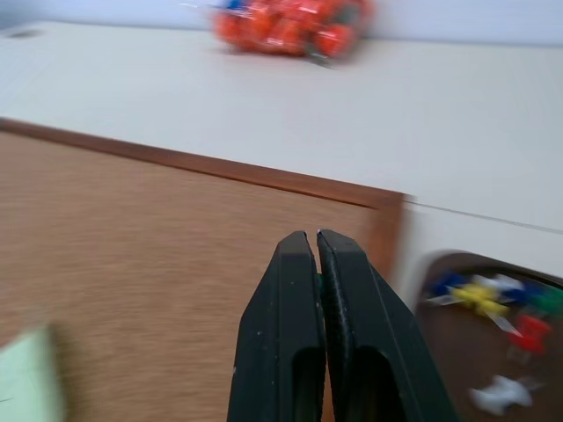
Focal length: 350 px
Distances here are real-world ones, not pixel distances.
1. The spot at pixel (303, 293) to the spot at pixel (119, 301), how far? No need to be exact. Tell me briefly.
Close to 13 cm.
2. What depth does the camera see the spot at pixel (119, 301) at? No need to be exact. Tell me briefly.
About 16 cm from the camera.
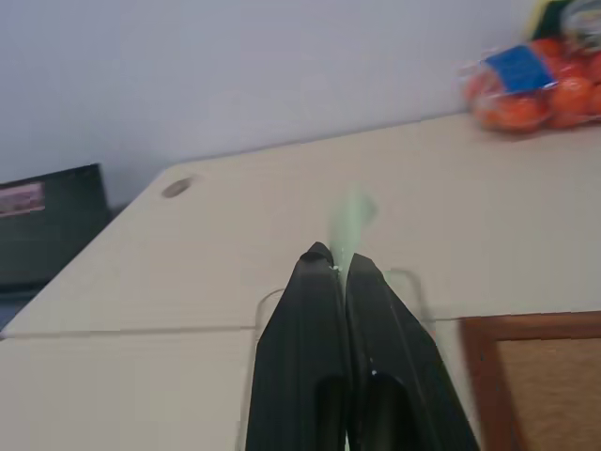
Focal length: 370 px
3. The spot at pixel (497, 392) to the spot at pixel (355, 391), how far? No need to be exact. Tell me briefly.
Close to 19 cm.
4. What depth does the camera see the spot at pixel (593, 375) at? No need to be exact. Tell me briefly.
About 19 cm from the camera.
